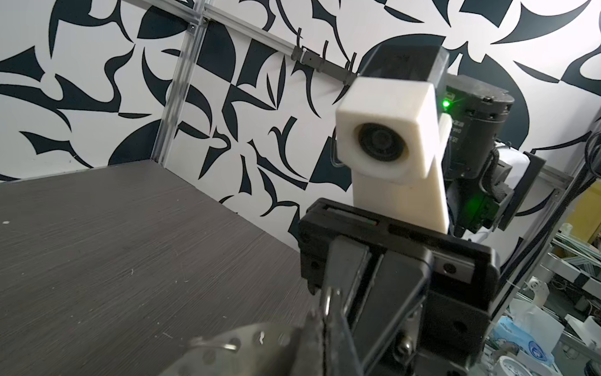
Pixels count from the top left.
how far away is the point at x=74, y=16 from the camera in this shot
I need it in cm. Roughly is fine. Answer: The point at x=74, y=16 appears at a camera distance of 59 centimetres.
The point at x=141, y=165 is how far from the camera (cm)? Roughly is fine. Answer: From the lens, the point at x=141, y=165 is about 86 centimetres away.
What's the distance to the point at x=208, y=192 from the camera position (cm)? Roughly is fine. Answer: The distance from the camera to the point at x=208, y=192 is 94 centimetres.
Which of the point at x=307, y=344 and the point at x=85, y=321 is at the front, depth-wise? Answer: Depth-wise, of the point at x=307, y=344 and the point at x=85, y=321, the nearer is the point at x=307, y=344.
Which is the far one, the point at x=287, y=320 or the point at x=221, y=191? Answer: Measured from the camera, the farther of the point at x=287, y=320 and the point at x=221, y=191 is the point at x=221, y=191.
